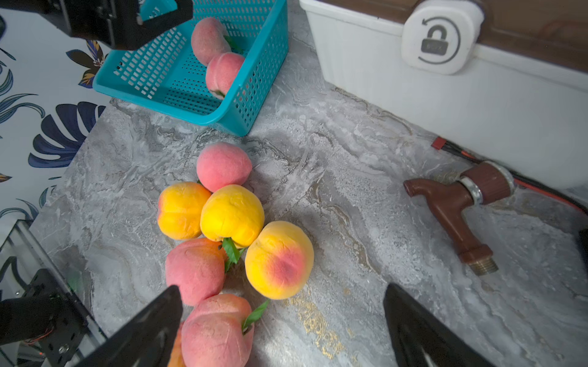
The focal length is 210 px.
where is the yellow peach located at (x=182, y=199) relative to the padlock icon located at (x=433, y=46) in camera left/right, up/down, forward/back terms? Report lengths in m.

0.257 meters left, 0.122 meters down, 0.124 meters forward

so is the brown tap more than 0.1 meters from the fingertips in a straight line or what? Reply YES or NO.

YES

